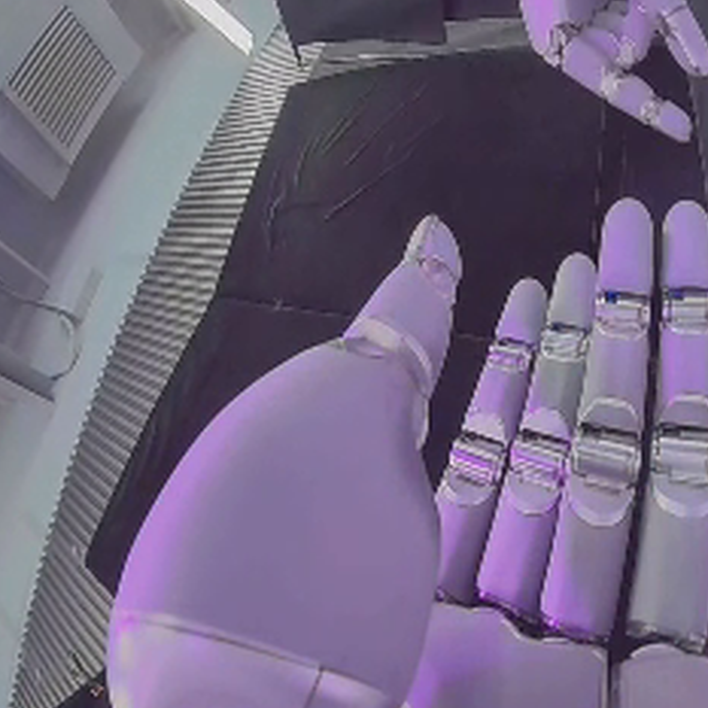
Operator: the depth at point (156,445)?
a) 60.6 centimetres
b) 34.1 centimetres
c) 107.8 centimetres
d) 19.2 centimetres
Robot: c)
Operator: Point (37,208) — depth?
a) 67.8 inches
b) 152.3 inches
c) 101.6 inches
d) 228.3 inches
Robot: a)
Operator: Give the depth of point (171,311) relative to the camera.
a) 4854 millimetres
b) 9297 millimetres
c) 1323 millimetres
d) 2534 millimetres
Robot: c)
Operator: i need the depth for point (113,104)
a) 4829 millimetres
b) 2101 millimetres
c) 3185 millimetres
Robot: b)
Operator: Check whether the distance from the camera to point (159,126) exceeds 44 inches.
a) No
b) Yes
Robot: b)
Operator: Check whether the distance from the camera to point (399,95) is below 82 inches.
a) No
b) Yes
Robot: b)
